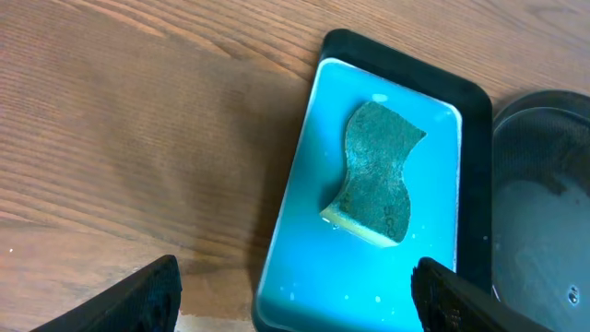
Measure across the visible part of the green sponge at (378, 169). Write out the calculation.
Actual span ≈ 11.6 cm
Endpoints: (359, 236), (396, 113)
Span in pixels = sqrt((396 - 359)^2 + (236 - 113)^2) = 128 px
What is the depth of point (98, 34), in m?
0.257
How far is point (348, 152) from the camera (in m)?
0.263
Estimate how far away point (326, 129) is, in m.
0.282
